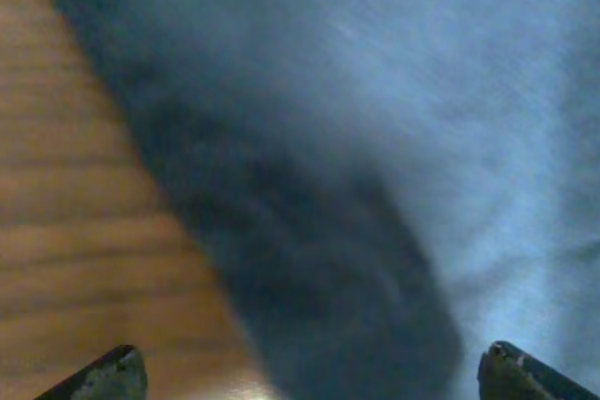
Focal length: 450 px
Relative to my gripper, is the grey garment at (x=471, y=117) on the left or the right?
right
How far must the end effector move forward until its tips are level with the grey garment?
approx. 5.9 centimetres
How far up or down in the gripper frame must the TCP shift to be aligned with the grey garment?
3.8 centimetres up
